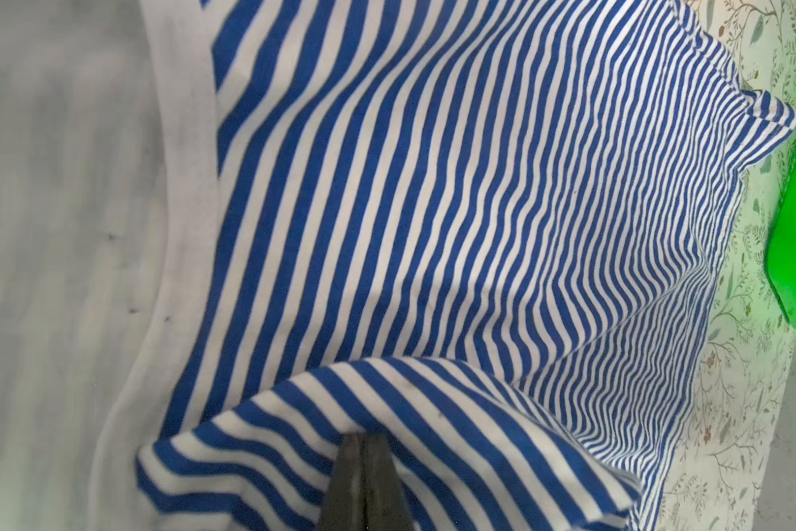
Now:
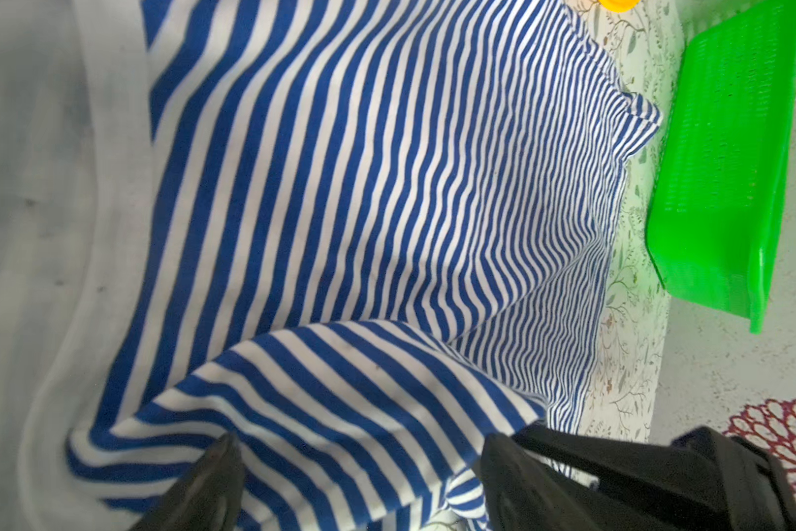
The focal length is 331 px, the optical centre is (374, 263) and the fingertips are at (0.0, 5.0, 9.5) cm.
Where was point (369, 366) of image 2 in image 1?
[431, 412]
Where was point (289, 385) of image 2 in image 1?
[347, 424]
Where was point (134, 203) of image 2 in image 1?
[200, 236]
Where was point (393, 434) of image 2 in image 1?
[450, 487]
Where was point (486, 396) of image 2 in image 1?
[566, 466]
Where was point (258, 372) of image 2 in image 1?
[316, 407]
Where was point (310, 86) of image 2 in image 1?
[373, 110]
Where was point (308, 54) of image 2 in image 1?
[374, 79]
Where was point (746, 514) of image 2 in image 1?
out of view
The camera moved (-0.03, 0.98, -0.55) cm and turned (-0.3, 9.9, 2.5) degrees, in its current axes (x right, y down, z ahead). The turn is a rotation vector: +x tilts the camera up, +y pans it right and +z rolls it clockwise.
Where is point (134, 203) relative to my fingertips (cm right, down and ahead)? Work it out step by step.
Same point in image 1: (200, 236)
Lens distortion: small
Corrected for the turn = (200, 236) rotated by (0.3, -9.9, -2.5) degrees = (117, 241)
Parallax in y = 241 − 203 = 38 px
Pixels from centre = 241 − 263 = -22 px
Depth = (focal length × move down − pixels from centre × move ahead) ÷ parallax = (331 × 0.98 − (-22) × (-0.55)) ÷ 38 = (324.38 − 12.1) ÷ 38 = 312.28 ÷ 38 = 8.2 cm
Right of the camera = (x − centre x) × depth ÷ focal length = (134 − 374) × 8.2 ÷ 331 = -5.9 cm
Down from the camera = (y − centre y) × depth ÷ focal length = (203 − 263) × 8.2 ÷ 331 = -1.5 cm
Offset = (right, down, depth) − fingertips = (-5.9, -1.5, 8.2) − (0.0, 5.0, 9.5) = (-5.9, -6.5, -1.3) cm
Is that point where the fingertips would close? no
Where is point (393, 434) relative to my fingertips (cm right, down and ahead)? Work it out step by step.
Same point in image 1: (450, 487)
Lens distortion: small
Corrected for the turn = (450, 487) rotated by (0.3, -9.9, -2.5) degrees = (401, 476)
Parallax in y = 476 − 434 = 42 px
Pixels from centre = 476 − 263 = 213 px
Depth = (focal length × move down − pixels from centre × move ahead) ÷ parallax = (331 × 0.98 − 213 × (-0.55)) ÷ 42 = (324.38 − (-117.15)) ÷ 42 = 441.53 ÷ 42 = 10.5 cm
Right of the camera ≈ 0.6 cm
Down from the camera ≈ 5.1 cm
Offset = (right, down, depth) − fingertips = (0.6, 5.1, 10.5) − (0.0, 5.0, 9.5) = (0.6, 0.1, 1.0) cm
Is that point where the fingertips would close? maybe
